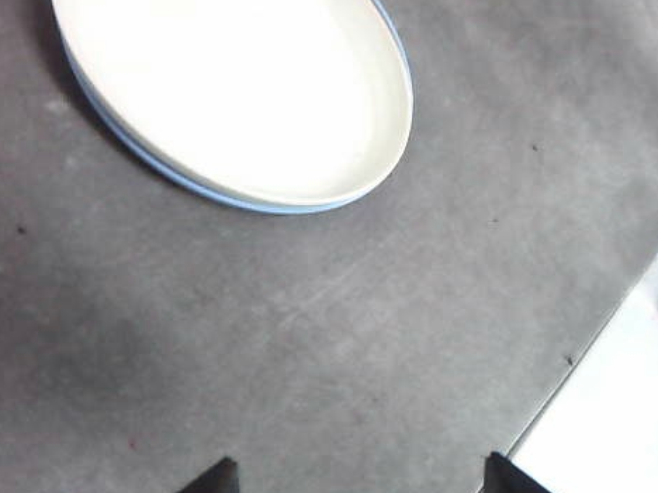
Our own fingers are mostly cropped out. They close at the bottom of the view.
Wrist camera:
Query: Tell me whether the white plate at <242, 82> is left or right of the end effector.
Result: left
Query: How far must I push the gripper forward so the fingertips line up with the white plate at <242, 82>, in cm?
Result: 28.9 cm
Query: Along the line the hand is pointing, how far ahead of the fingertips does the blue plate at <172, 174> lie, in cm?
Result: 22.3 cm
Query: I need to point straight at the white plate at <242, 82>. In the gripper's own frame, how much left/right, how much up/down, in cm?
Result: left 7.1 cm, up 7.1 cm
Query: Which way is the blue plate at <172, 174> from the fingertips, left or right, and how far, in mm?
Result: left 97 mm
